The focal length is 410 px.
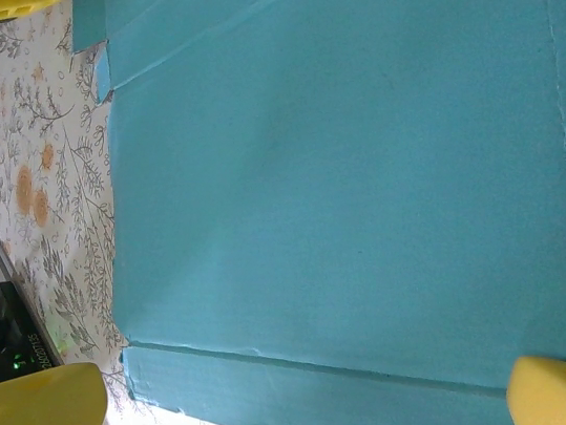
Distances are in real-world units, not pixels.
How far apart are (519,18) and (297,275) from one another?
0.311 feet

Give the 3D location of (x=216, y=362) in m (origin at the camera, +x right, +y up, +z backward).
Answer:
(-0.027, -0.061, -0.166)

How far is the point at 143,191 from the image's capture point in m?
0.206

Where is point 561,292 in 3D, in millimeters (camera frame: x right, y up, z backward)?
(62, -18, -86)

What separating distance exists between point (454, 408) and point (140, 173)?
172 millimetres

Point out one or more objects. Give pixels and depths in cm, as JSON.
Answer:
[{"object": "folded edge strip", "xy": [311, 398], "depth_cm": 13.3}, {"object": "main panel", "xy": [342, 173], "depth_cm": 12.7}]

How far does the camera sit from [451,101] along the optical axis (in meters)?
0.105

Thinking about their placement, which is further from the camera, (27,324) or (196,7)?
(27,324)

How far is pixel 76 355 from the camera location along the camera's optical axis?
0.869ft

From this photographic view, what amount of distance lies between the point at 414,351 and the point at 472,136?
0.059m

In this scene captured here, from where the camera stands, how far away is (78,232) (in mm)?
264

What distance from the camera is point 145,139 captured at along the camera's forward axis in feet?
0.673

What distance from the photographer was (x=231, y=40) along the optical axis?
16.5 centimetres

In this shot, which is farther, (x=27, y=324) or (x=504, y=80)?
(x=27, y=324)

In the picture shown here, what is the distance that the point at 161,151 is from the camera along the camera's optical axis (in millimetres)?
195

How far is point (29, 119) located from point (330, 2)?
0.289 metres

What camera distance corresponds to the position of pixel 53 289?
0.293 metres

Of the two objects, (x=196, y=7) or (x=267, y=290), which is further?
(x=196, y=7)
